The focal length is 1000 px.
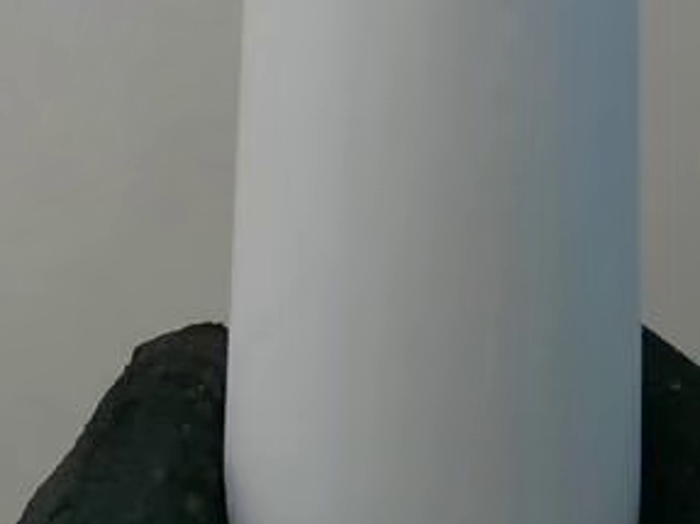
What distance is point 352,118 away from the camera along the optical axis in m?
0.065

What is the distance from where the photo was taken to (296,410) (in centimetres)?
6.6

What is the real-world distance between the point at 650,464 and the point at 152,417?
3.6 cm

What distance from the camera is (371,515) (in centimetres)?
6.3

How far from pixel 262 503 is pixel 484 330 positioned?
1.9 cm

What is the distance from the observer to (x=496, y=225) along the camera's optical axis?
0.063 m

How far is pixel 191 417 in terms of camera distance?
0.238 ft

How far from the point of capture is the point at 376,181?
64mm

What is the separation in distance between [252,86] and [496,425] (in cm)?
3.0

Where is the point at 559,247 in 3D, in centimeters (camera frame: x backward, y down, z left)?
(-6.4, -0.1, -1.3)

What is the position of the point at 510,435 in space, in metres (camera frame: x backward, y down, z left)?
(-0.063, 0.011, -0.010)

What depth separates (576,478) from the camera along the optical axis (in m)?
0.064

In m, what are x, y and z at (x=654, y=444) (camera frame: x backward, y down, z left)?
(-0.072, 0.013, -0.022)

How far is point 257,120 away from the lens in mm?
71

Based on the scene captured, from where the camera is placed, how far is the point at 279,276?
0.068m

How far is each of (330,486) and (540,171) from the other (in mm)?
24

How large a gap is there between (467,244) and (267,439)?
19 mm
